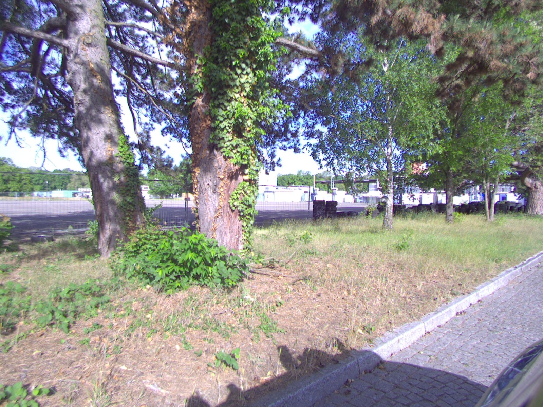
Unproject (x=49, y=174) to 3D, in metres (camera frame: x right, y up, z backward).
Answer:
(-7.14, 0.90, -10.32)

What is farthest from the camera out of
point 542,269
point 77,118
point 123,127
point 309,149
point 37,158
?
point 309,149

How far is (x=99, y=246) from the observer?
18.7ft

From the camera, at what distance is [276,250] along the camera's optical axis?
21.8ft

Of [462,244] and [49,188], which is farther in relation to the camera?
[49,188]

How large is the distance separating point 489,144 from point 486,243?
8861 millimetres

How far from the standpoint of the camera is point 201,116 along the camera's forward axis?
15.6ft

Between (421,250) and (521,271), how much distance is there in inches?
89.4

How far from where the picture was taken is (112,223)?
554 cm

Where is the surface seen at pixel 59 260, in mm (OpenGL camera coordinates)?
(-3652, -943, -5552)

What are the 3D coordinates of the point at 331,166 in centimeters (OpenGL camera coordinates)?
(243, 148, -1405)

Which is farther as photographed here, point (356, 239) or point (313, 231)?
point (313, 231)

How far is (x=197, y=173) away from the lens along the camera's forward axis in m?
4.72

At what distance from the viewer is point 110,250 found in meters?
4.63

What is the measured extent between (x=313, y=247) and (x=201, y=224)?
3.35 metres

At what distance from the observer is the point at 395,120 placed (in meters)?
13.6

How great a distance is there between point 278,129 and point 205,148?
845 centimetres

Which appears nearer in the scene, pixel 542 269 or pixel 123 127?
pixel 123 127

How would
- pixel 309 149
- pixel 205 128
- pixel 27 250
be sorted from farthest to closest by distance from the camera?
pixel 309 149 > pixel 27 250 > pixel 205 128

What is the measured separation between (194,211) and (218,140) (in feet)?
3.57

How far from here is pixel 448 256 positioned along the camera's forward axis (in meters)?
6.55

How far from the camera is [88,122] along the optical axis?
5553 mm

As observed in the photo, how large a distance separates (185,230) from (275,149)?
9276 mm
